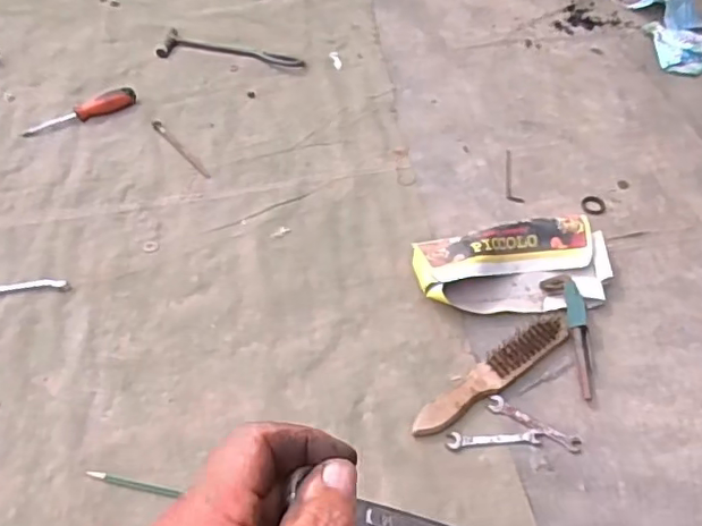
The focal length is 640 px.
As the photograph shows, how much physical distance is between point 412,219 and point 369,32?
47.7 centimetres

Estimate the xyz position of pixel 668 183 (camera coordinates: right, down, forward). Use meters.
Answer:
(0.524, -0.132, 1.053)

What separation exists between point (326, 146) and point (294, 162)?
0.210ft

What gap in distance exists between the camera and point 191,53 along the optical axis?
1.22 metres

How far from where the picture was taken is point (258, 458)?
0.758 feet

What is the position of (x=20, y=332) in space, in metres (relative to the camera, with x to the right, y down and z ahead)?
(-0.456, 0.096, 0.880)

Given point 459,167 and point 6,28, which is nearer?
point 459,167

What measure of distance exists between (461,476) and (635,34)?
96.3 cm

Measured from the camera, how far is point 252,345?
875 millimetres

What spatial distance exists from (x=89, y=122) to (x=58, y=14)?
1.153ft

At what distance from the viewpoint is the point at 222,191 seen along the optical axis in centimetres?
104.2

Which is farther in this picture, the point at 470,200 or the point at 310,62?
the point at 310,62

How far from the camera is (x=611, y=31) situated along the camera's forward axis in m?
1.28

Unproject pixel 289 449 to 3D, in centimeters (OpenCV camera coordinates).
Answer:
(-2.3, 7.1, 24.3)

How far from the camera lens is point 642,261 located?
949mm

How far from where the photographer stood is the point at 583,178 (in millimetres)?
1050

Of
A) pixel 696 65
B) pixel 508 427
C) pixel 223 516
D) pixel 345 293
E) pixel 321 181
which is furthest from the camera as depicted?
pixel 696 65

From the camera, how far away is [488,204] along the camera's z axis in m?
1.00

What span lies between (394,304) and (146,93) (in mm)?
604

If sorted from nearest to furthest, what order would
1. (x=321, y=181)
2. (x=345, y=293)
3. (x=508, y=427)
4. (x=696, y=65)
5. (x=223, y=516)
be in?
(x=223, y=516) < (x=508, y=427) < (x=345, y=293) < (x=321, y=181) < (x=696, y=65)

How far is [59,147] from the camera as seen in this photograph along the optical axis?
1.08 meters

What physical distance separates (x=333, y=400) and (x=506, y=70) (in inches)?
28.82

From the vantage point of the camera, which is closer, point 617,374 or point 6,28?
point 617,374
